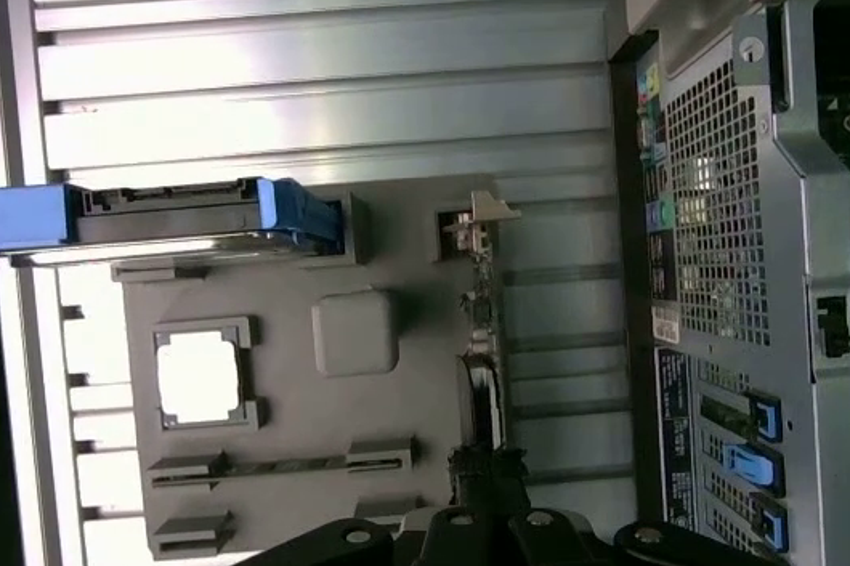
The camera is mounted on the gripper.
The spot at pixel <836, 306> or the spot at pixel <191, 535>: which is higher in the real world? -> It's the spot at pixel <836, 306>.
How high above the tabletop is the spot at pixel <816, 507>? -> It's 164 millimetres up.
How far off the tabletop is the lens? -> The camera is at 370 millimetres.
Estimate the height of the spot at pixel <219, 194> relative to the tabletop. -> It's 155 millimetres up.
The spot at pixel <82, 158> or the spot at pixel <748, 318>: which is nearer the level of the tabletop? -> The spot at pixel <82, 158> is lower.
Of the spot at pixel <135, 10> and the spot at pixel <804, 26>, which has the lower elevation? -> The spot at pixel <135, 10> is lower.
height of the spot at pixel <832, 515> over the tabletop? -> Its height is 166 millimetres.
